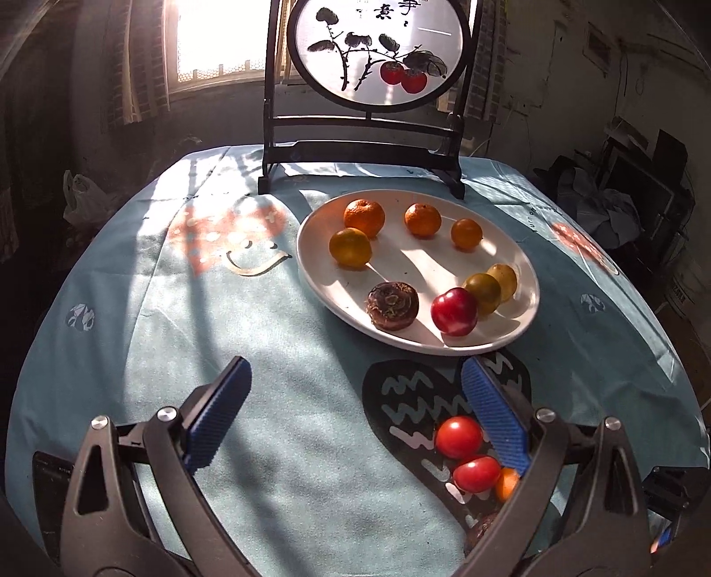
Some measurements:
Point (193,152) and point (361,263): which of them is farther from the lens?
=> point (193,152)
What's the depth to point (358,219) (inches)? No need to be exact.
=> 12 in
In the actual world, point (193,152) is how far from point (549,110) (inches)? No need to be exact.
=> 60 in
